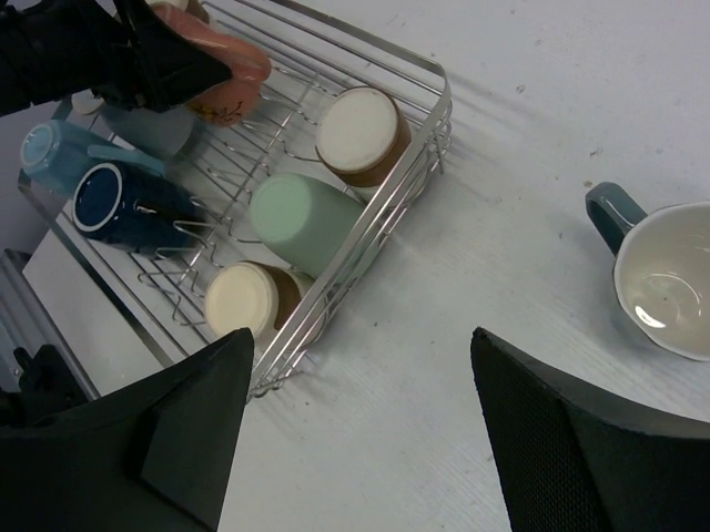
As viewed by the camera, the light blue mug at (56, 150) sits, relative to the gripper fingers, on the left.
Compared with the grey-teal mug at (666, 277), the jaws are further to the left in the image.
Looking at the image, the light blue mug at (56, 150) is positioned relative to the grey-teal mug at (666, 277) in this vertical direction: up.
